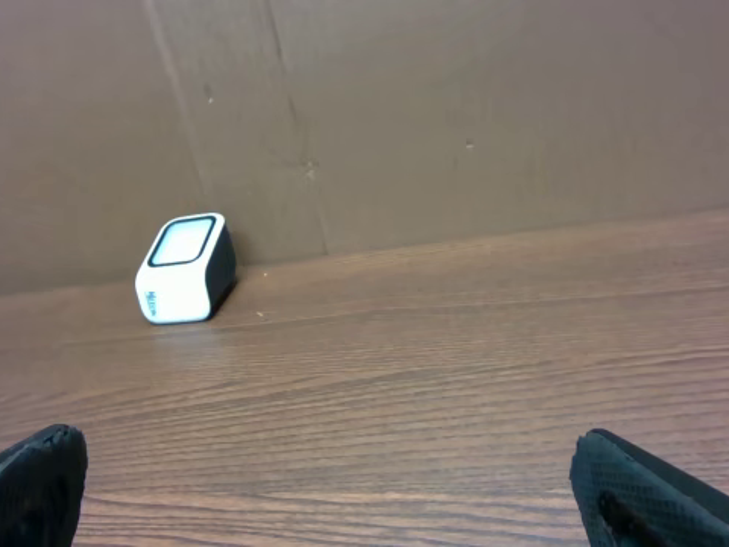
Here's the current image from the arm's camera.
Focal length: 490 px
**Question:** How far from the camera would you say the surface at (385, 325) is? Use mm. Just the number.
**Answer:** 480

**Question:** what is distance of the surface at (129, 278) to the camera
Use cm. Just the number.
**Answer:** 71.6

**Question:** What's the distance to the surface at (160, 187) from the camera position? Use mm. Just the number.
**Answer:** 655

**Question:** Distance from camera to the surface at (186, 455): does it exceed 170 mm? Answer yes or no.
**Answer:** yes

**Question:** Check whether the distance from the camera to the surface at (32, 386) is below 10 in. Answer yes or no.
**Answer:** no

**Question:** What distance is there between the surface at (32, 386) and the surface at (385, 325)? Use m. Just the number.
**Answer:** 0.372

